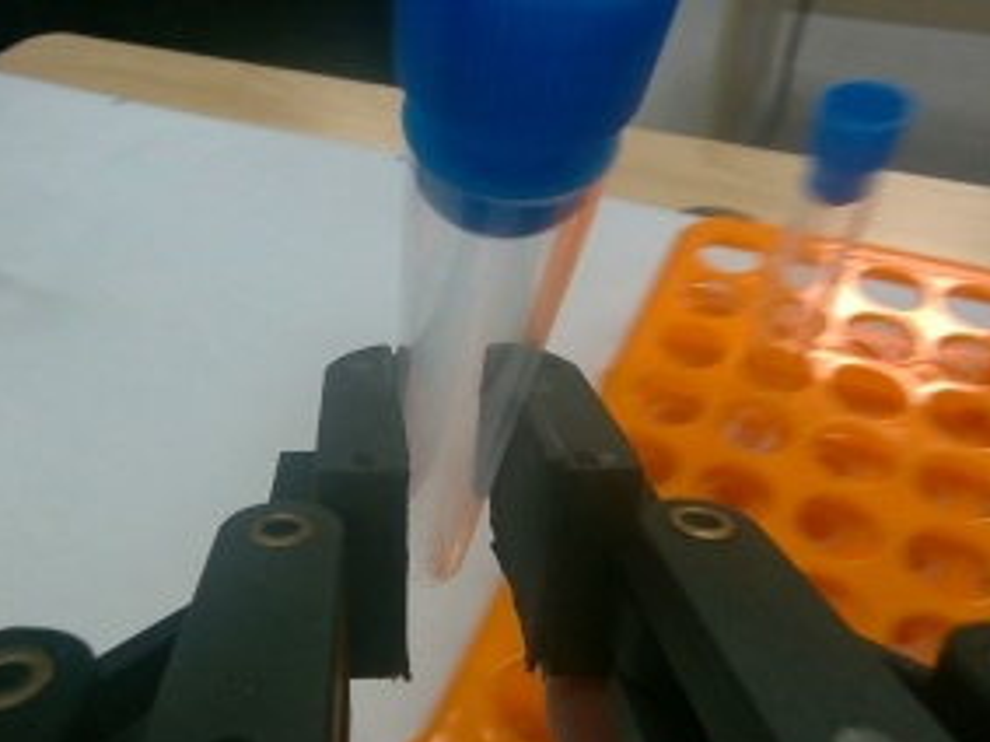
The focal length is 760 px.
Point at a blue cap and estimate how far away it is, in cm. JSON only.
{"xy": [862, 113], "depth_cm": 14.0}
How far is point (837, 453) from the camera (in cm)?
18.5
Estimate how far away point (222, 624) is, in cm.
6.1
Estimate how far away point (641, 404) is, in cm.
20.0
